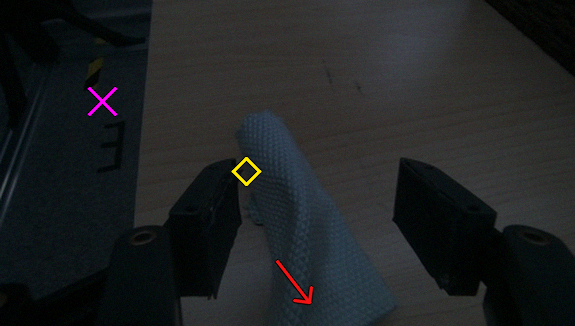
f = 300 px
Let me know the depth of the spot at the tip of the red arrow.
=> 5.5 inches
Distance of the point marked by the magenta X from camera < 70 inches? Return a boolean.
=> true
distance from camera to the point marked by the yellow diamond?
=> 7.6 inches
